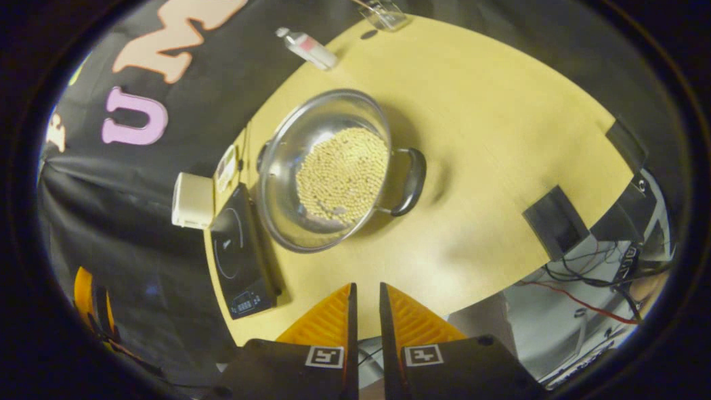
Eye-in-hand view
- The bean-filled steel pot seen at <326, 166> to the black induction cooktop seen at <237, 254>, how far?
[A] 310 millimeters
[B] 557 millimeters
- [A]
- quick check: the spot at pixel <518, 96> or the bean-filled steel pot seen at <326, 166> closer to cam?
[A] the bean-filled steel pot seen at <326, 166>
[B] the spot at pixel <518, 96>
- [B]
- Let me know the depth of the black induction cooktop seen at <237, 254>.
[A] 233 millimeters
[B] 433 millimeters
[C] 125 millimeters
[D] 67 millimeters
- [B]
